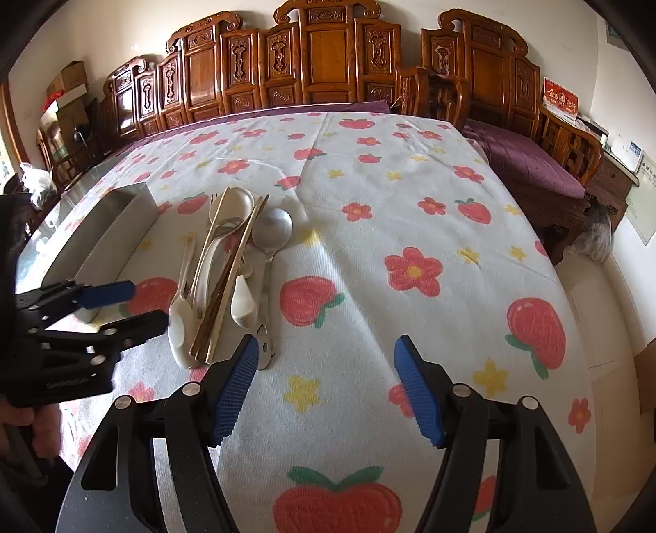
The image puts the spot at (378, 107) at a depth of ninety centimetres.
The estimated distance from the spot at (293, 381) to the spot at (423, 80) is seventy-five centimetres.
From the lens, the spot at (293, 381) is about sixteen centimetres away.
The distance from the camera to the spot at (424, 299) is twenty centimetres.
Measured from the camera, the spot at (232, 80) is ninety-six centimetres away.
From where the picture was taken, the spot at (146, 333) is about thirteen centimetres away.
